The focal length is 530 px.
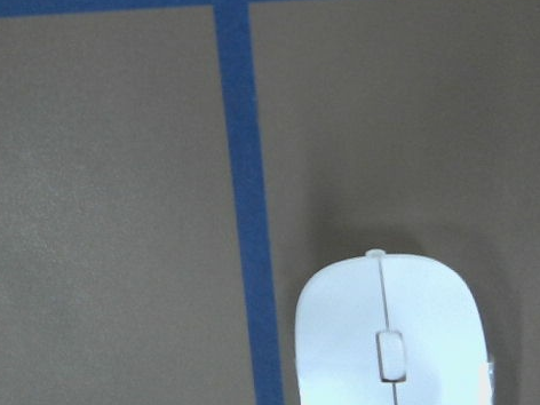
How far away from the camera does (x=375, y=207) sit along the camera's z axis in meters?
0.166

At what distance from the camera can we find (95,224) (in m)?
0.177

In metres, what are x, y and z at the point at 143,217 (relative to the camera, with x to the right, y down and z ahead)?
(-0.041, 0.005, 0.175)

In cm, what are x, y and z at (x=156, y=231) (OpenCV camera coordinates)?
(-3.7, 1.0, 17.6)

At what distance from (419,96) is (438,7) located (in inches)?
0.99

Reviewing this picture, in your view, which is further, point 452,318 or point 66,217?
point 66,217

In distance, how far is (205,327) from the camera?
0.612 feet

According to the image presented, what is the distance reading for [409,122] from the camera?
15.6 centimetres

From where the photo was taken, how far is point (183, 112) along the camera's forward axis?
6.38 inches

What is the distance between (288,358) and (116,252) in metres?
0.070

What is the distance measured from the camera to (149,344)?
0.625ft

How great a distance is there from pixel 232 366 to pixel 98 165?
8.4cm

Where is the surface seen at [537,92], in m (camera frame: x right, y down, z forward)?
(0.078, -0.032, 0.150)

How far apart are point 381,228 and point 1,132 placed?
12.3 cm

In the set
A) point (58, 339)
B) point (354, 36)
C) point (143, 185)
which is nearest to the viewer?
point (354, 36)

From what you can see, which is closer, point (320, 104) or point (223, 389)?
point (320, 104)

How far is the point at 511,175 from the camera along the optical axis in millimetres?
159

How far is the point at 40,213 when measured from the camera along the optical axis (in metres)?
0.178

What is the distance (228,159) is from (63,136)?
52mm

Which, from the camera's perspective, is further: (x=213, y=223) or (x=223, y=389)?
(x=223, y=389)

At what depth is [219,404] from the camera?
196mm

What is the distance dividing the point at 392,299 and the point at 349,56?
0.237 ft

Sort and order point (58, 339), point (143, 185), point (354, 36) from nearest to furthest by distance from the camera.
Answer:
point (354, 36), point (143, 185), point (58, 339)
